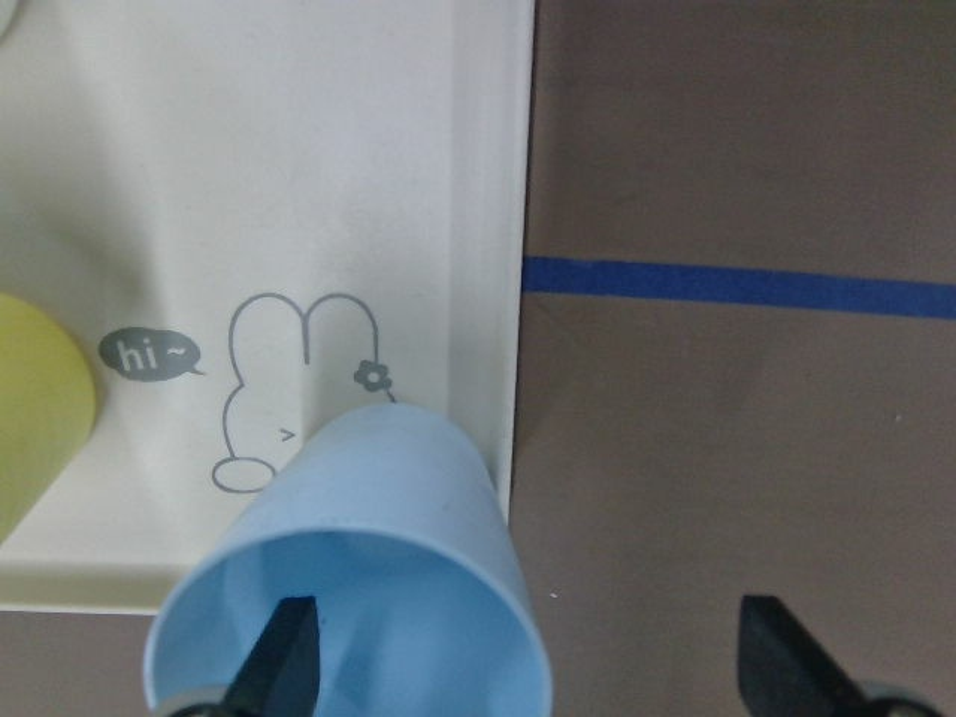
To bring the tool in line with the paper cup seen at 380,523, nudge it left.
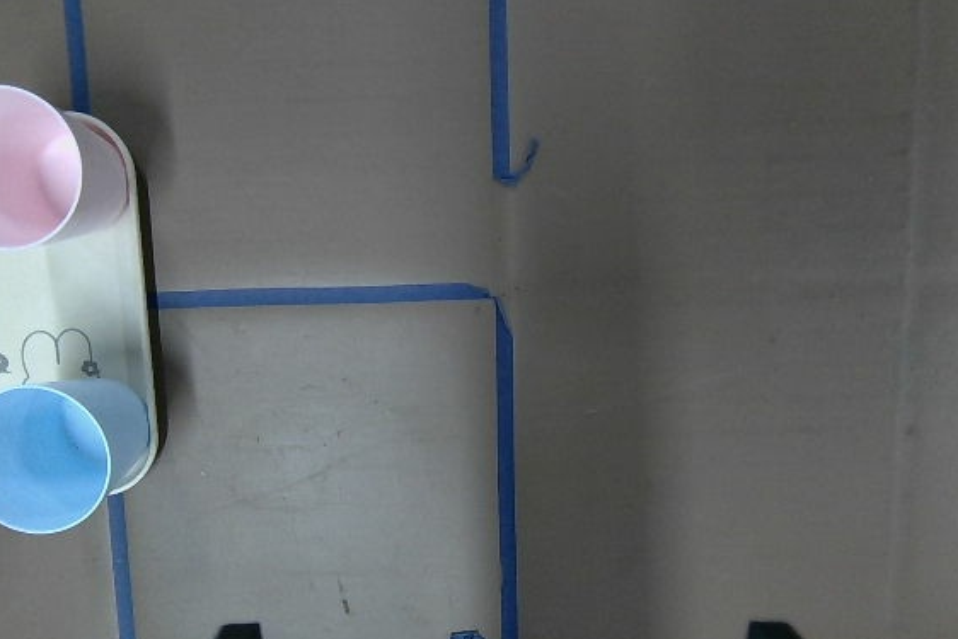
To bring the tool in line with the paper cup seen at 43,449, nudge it left.
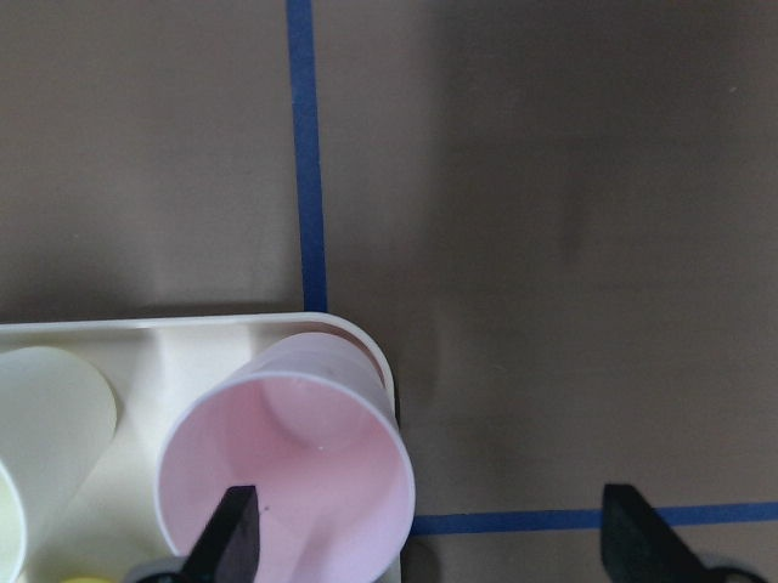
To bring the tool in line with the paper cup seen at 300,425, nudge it left.
